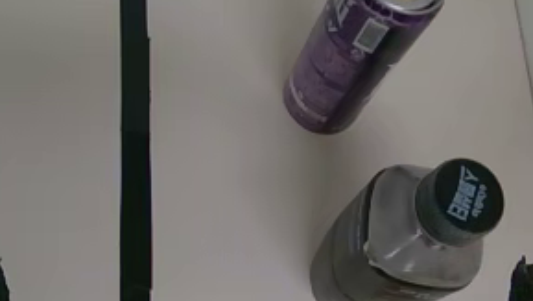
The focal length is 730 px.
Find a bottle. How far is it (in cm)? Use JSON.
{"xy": [404, 244], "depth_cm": 36.3}
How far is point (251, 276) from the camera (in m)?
0.472
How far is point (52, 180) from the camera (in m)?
0.453
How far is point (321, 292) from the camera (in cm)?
46.3
